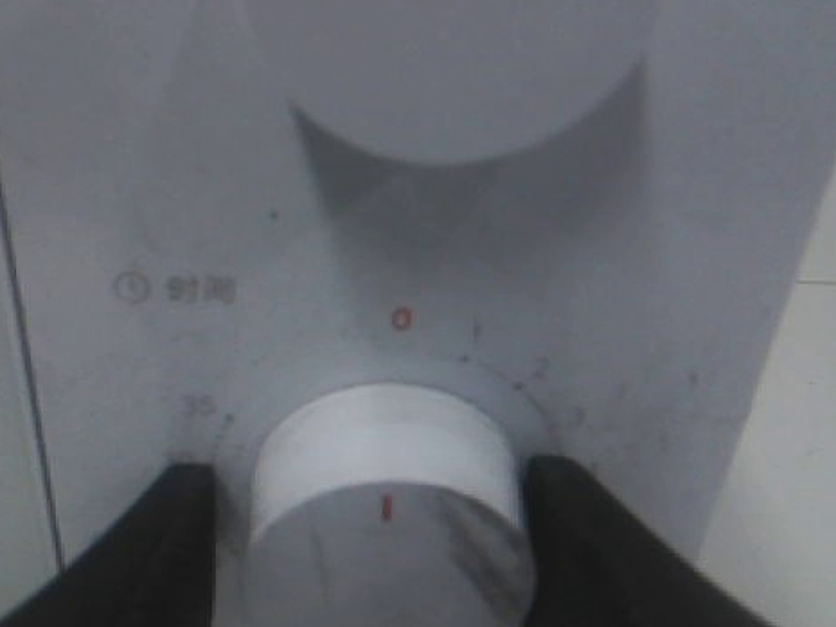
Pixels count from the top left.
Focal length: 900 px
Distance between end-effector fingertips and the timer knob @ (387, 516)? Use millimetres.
I'd put it at 16 mm.

